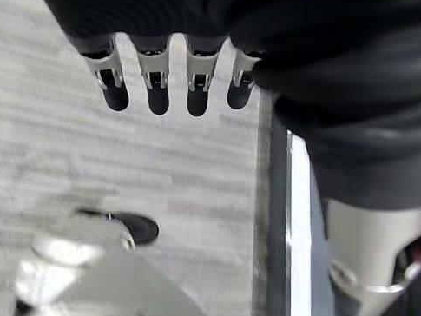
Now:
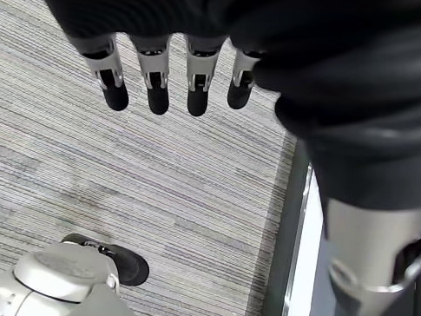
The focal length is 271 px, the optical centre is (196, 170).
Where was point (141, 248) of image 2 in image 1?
[146, 212]
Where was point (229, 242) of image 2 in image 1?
[228, 190]
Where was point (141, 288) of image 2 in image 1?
[154, 247]
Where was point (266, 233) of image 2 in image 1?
[261, 176]
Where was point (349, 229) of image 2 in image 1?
on the gripper
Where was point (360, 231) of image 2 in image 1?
on the gripper
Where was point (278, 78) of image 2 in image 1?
on the gripper
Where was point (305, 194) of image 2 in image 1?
hidden
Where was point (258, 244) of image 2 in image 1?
[255, 187]
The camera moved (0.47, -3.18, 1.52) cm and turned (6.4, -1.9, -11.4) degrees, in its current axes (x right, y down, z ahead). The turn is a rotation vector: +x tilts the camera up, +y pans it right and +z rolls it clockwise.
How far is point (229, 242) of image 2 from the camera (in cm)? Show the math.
Match in image 1: (228, 190)
Lens distortion: small
Without the rotation = (228, 190) rotated by (-6.4, 1.9, 11.4) degrees = (230, 228)
Shift in y = 228 - 242 = -14 px
Pixels from centre = 228 - 170 = 58 px
Depth = (focal length * move down - pixels from centre * move ahead) / shift = (271 * (-3.18) - 58 * 1.52) / (-14) = (-861.78 - 88.16) / (-14) = -949.94 / (-14) = 67.9 cm
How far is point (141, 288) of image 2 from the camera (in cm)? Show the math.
Match in image 1: (154, 247)
Lens distortion: small
Without the rotation = (154, 247) rotated by (-6.4, 1.9, 11.4) degrees = (144, 271)
Shift in y = 271 - 288 = -17 px
Pixels from centre = 271 - 170 = 101 px
Depth = (focal length * move down - pixels from centre * move ahead) / shift = (271 * (-3.18) - 101 * 1.52) / (-17) = (-861.78 - 153.52) / (-17) = -1015.3 / (-17) = 59.7 cm
